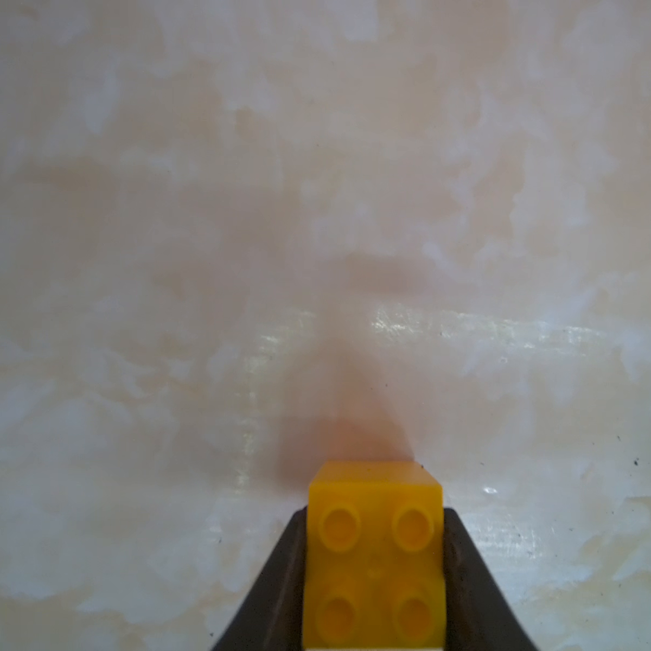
Tell me the gap between the fingertips and the yellow brick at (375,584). In millimeters, please. about 17 mm
